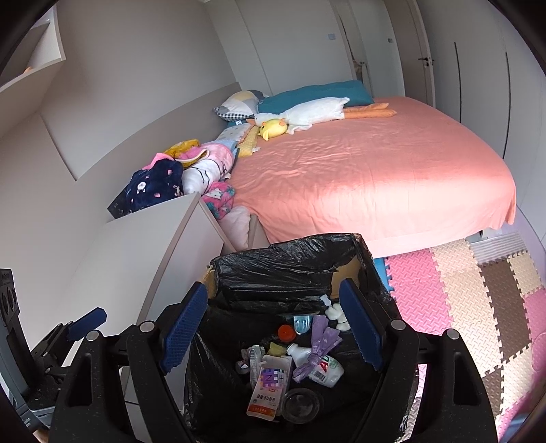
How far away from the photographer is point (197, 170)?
2.815 ft

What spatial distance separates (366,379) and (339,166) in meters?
0.84

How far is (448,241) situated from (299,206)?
0.82 m

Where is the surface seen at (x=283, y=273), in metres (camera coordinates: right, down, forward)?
(0.020, 0.091, 0.424)

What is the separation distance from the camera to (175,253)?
38.7 cm

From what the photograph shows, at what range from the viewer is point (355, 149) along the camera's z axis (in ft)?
3.18

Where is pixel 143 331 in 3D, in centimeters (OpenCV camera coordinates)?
(-6.0, 4.7, 7.4)

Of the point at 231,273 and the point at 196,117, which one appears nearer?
the point at 231,273

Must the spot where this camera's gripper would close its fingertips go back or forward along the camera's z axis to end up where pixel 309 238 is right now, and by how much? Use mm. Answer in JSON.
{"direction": "forward", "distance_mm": 252}

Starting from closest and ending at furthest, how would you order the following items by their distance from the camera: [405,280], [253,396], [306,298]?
1. [253,396]
2. [306,298]
3. [405,280]

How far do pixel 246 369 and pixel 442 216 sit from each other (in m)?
0.97

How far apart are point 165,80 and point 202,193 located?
36.36 inches

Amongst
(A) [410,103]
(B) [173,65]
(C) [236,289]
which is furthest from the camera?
(A) [410,103]

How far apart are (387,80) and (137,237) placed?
4.31 metres

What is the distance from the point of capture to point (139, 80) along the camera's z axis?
75.7 centimetres

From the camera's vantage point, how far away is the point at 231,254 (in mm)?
420

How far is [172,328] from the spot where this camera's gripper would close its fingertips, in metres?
0.07

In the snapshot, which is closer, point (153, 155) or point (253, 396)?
point (253, 396)

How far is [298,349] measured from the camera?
1.318ft

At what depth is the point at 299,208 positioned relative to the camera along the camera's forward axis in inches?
33.48

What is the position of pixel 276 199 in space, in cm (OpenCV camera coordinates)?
(1.2, -12.3, 87.0)

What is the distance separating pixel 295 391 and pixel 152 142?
1189 mm

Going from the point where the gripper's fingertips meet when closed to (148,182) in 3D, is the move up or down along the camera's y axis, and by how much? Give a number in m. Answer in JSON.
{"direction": "up", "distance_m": 0.209}

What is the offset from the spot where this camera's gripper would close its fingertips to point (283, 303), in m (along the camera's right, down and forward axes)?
(0.022, 0.145, 0.359)

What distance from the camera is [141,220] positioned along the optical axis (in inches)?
19.65

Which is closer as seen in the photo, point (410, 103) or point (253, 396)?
point (253, 396)

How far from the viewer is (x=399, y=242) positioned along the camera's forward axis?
2.845 ft
